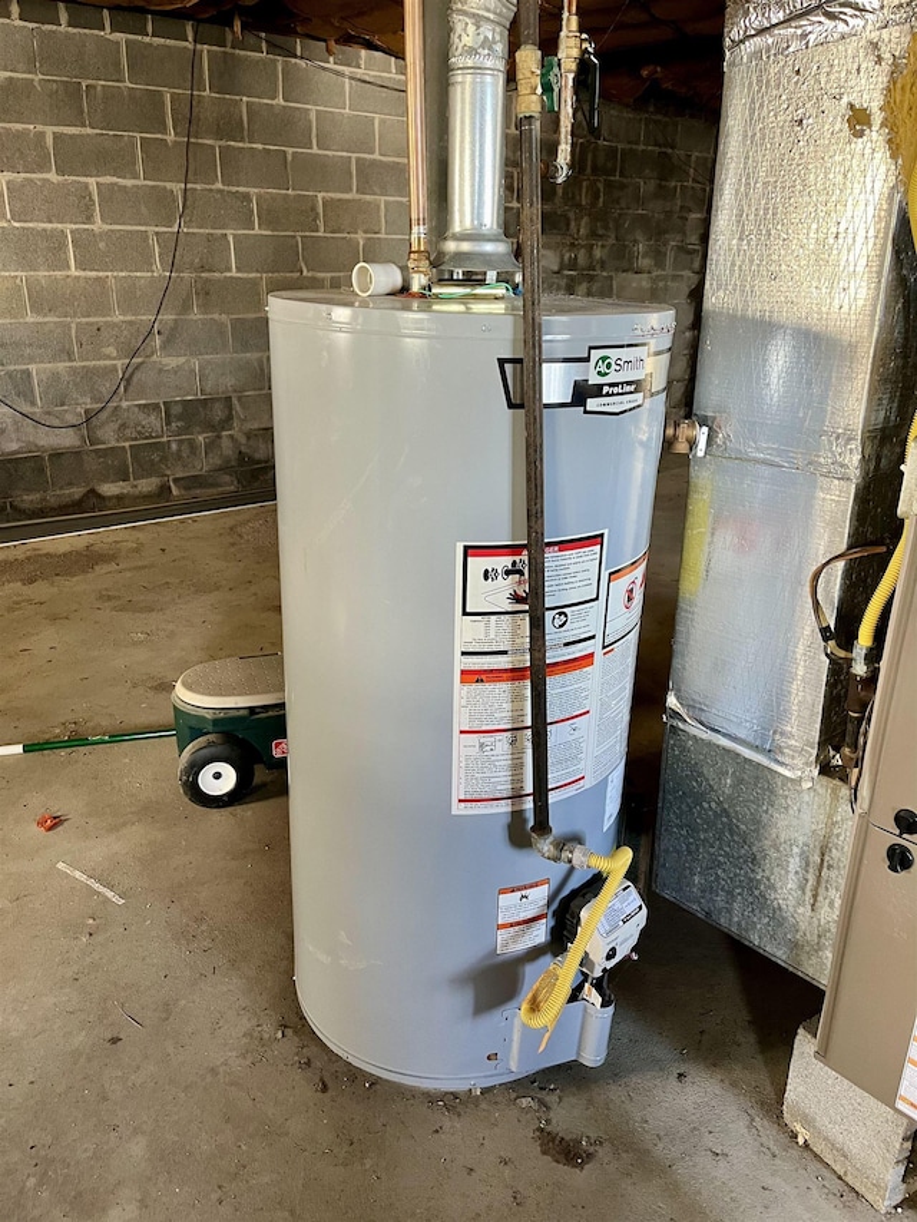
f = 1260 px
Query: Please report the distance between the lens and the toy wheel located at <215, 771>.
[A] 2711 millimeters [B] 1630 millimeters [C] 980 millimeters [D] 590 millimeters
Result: [A] 2711 millimeters
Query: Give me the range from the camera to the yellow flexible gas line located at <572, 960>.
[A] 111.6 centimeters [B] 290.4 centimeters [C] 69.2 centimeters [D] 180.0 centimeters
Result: [D] 180.0 centimeters
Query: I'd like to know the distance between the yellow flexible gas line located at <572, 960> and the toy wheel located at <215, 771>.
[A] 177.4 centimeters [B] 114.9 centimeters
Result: [B] 114.9 centimeters
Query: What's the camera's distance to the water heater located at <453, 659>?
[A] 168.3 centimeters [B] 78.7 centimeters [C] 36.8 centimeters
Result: [A] 168.3 centimeters
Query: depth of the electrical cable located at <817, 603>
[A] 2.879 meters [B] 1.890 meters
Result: [B] 1.890 meters
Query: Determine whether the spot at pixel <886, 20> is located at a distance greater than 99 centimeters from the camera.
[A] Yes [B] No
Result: [A] Yes
